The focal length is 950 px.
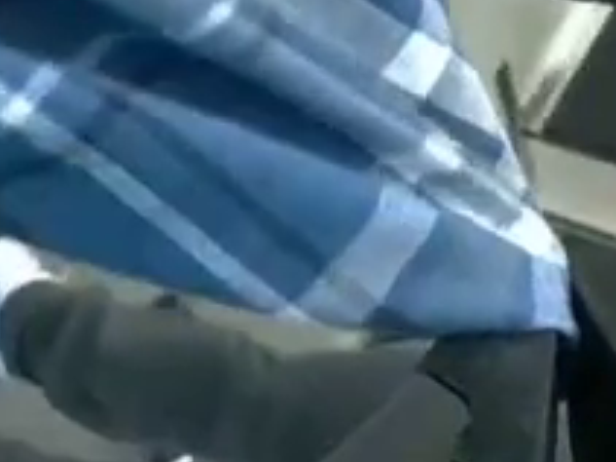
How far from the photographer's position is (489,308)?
0.09m

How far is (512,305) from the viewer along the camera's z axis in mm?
87

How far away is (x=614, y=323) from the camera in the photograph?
0.08 metres

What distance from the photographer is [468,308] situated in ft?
0.29

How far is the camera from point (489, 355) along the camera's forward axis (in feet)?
0.25

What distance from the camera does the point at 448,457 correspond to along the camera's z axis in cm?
6.3

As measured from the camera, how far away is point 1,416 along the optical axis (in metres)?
0.21
